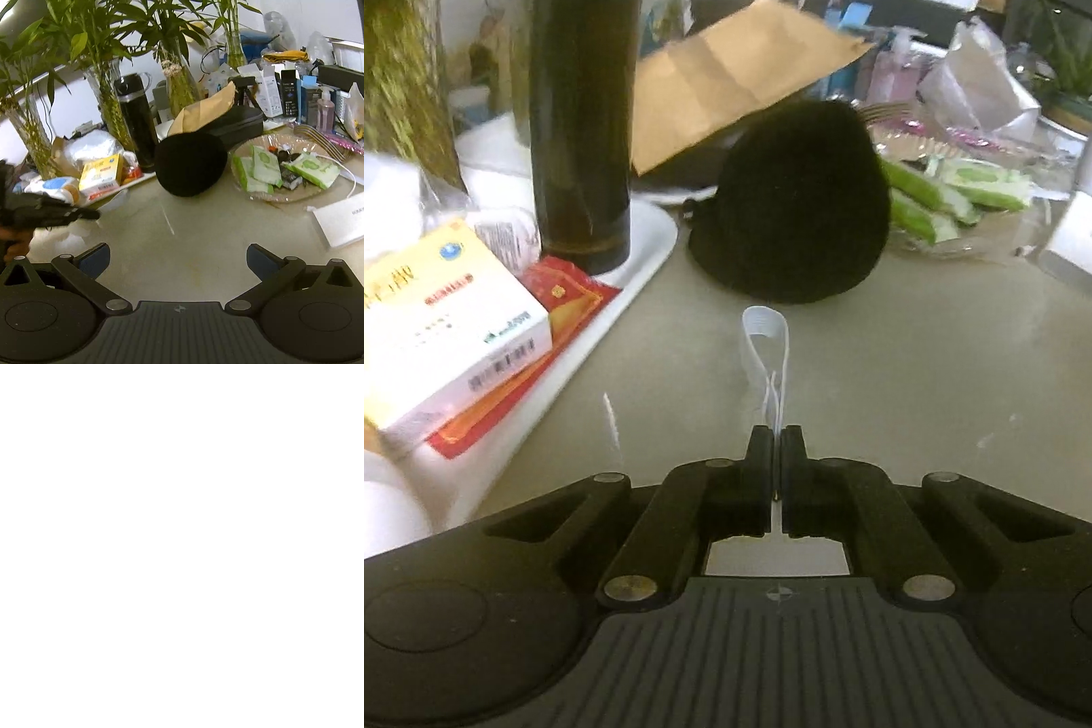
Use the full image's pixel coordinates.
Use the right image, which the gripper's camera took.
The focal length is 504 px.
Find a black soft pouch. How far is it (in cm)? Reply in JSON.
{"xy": [796, 209], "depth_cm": 28.2}
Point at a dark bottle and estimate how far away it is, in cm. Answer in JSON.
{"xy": [582, 108], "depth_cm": 24.0}
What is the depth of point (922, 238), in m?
0.38
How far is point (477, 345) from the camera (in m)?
0.20
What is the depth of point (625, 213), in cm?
30.2
